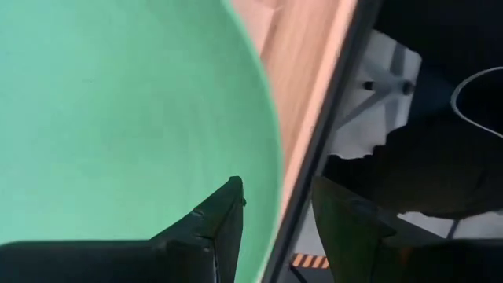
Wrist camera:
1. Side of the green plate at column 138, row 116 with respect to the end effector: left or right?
Left
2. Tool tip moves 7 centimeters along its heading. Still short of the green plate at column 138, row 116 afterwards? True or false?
False
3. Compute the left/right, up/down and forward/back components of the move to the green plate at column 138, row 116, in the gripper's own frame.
7.1 centimeters left, then 2.3 centimeters up, then 3.3 centimeters forward
